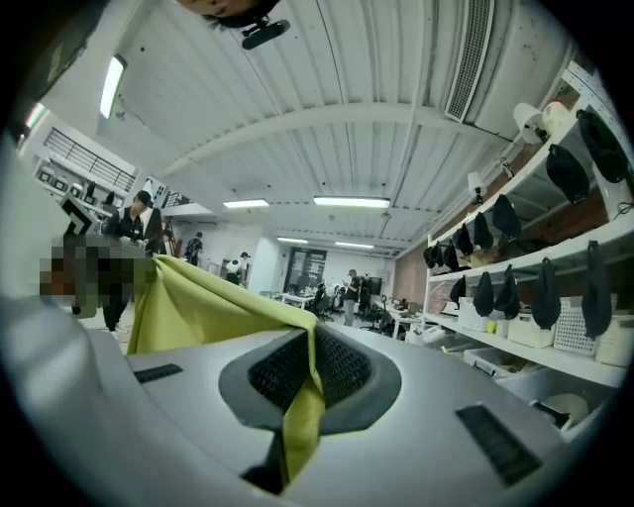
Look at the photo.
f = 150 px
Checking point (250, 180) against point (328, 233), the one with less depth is point (250, 180).
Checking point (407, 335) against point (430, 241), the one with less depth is point (430, 241).
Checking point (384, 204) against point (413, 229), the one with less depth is point (384, 204).
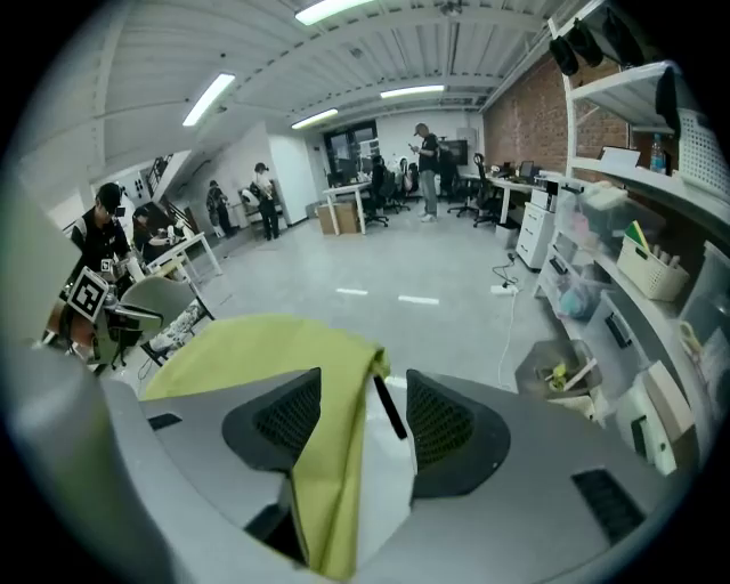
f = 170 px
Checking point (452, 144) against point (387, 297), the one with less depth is point (387, 297).
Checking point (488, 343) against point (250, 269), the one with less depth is point (488, 343).
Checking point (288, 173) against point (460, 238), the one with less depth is point (460, 238).
